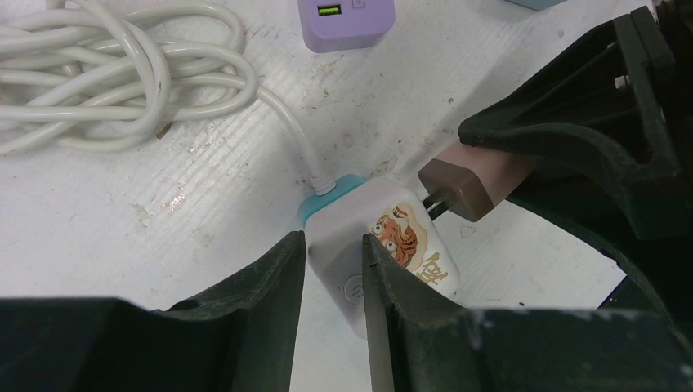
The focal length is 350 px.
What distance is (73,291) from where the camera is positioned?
218mm

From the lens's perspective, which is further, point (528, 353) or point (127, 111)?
point (127, 111)

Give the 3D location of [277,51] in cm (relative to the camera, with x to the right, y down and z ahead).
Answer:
(-4.1, -9.0, 21.4)

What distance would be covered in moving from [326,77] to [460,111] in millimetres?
95

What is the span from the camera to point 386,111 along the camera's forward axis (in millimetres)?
233

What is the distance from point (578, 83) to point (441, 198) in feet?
0.250

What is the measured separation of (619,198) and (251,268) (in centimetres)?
10.3

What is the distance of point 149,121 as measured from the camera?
17.5 centimetres

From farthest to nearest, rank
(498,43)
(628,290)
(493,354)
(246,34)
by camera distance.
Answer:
(628,290), (498,43), (246,34), (493,354)

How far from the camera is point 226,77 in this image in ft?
0.657

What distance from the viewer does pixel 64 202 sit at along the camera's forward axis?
20.7 centimetres

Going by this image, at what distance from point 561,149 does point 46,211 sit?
0.875ft

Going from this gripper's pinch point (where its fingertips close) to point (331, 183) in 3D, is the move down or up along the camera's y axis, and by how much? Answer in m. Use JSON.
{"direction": "up", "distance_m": 0.028}

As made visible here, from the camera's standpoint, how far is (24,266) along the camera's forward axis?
21.0 cm

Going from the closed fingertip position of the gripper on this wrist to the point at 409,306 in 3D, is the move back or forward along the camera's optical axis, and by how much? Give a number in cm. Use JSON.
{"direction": "back", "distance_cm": 7.6}

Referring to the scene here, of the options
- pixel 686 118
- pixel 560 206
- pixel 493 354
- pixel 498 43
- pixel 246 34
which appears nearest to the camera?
pixel 493 354

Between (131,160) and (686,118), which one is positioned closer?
(686,118)

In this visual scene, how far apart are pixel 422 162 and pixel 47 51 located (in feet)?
0.740

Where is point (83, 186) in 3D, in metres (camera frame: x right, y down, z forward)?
(-0.155, -0.008, 0.208)

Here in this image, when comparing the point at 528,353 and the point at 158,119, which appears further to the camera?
the point at 158,119

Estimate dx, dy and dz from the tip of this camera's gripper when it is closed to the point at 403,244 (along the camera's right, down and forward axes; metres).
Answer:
(0.031, 0.002, 0.004)

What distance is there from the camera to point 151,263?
0.733 feet

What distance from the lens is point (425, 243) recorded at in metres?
0.155

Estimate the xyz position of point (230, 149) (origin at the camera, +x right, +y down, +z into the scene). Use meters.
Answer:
(-0.071, -0.032, 0.220)

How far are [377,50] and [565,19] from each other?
138 mm

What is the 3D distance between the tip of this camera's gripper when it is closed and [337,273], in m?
0.016

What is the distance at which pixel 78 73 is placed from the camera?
0.628ft
